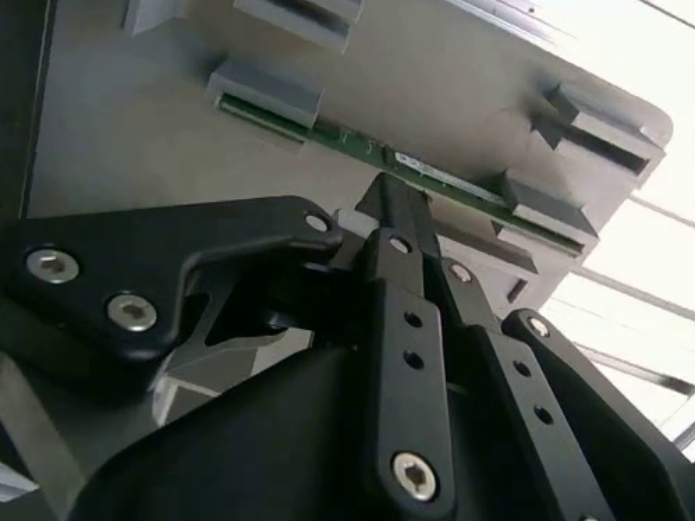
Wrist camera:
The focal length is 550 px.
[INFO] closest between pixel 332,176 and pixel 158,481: Pixel 158,481.
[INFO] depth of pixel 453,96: 19.4 centimeters.
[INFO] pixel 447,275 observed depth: 12.9 centimeters.
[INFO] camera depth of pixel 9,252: 7.5 centimeters.
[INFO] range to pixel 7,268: 7.2 centimeters.
